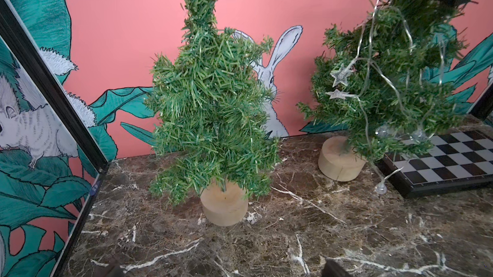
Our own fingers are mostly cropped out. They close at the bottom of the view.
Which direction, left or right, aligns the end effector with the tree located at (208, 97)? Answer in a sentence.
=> The tree located at (208, 97) lies to the gripper's left.
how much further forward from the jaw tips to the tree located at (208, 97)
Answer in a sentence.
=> Projected onto the approach axis, the distance from the fingertips to the tree located at (208, 97) comes to 0.185 m.
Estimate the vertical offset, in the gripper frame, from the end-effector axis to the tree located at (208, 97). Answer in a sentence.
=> The up/down move of the end effector in its own frame that lines it up with the tree located at (208, 97) is 0.038 m up.
